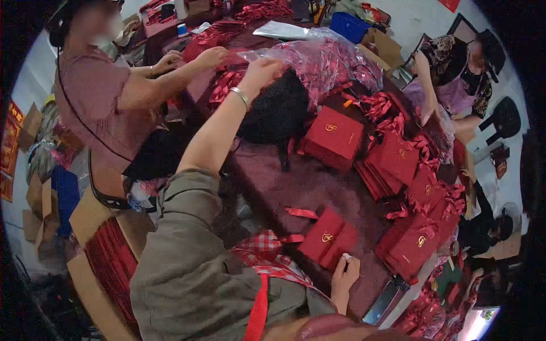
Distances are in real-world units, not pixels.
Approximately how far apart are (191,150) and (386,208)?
1.790 ft

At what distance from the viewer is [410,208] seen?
414 millimetres

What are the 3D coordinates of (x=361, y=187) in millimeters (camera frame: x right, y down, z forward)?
(287, 42, 476)

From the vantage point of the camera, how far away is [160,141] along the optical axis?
1.802 feet

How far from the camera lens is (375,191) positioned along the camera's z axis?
45.8 cm

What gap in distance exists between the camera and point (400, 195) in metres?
0.439

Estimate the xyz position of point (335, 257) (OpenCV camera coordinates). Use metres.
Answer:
(0.187, 0.231, 0.413)

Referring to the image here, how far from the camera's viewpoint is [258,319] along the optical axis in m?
0.146

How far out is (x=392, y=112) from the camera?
514 millimetres

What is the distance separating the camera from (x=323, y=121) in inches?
18.53

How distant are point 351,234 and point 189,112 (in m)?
0.686

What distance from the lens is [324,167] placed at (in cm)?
48.7

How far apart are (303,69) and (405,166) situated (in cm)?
47.9

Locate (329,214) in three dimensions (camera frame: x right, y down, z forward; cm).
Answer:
(16.9, 11.3, 44.9)

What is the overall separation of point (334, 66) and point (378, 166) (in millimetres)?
421

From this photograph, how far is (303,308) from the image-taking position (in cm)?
19.1
